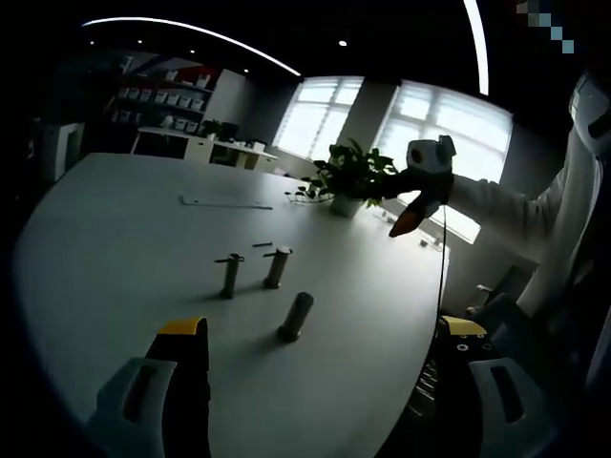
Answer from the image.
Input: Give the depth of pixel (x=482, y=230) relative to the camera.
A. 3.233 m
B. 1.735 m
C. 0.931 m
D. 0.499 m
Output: B.
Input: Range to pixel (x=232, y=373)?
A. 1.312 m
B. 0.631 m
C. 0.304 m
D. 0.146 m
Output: D.
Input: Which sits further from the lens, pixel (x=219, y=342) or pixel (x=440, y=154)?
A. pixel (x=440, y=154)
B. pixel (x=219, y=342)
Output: A.
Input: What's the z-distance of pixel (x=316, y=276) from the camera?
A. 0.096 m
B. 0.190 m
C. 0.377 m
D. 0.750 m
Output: C.
